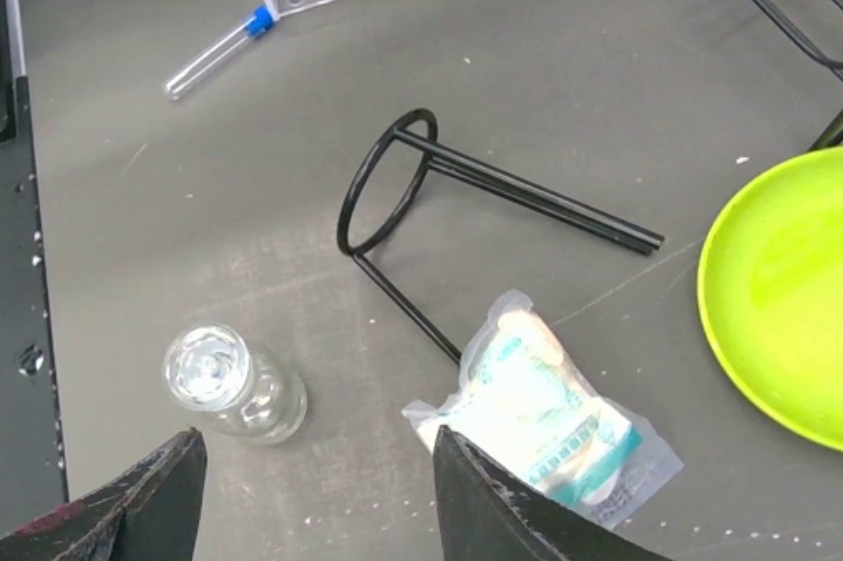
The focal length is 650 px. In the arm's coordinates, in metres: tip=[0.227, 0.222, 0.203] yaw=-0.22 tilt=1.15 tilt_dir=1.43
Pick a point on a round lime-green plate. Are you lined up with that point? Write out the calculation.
Round lime-green plate: at (784, 261)
Where the gripper would land, going straight down: (389, 502)
Gap right in the image ≈ 0.198 m
Gap up in the image ≈ 0.113 m
Image right, in the arm's axes = (cos(yaw), sin(yaw)) = (cos(-0.22), sin(-0.22)) = (0.976, -0.218)
Image up, in the arm's axes = (-sin(yaw), cos(yaw)) = (0.218, 0.976)
Move = gap right × image right + gap up × image up = 0.198 × (0.976, -0.218) + 0.113 × (0.218, 0.976) = (0.218, 0.067) m
Target = tip + move = (0.227, 0.222) + (0.218, 0.067) = (0.445, 0.289) m
Length of the move = √(0.218² + 0.067²) = 0.228 m
Lined up (within 0.02 m)? 0.228 ≥ 0.02, so no
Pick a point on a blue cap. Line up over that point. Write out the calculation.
Blue cap: at (259, 24)
Where the gripper would land, going straight down: (389, 502)
Gap right in the image ≈ -0.076 m
Gap up in the image ≈ 0.298 m
Image right, in the arm's axes = (cos(yaw), sin(yaw)) = (cos(-0.22), sin(-0.22)) = (0.976, -0.218)
Image up, in the arm's axes = (-sin(yaw), cos(yaw)) = (0.218, 0.976)
Move = gap right × image right + gap up × image up = -0.076 × (0.976, -0.218) + 0.298 × (0.218, 0.976) = (-0.009, 0.307) m
Target = tip + move = (0.227, 0.222) + (-0.009, 0.307) = (0.218, 0.529) m
Length of the move = √((-0.009)² + 0.307²) = 0.307 m
Lined up before moving (within 0.02 m)? 0.307 ≥ 0.02, so no
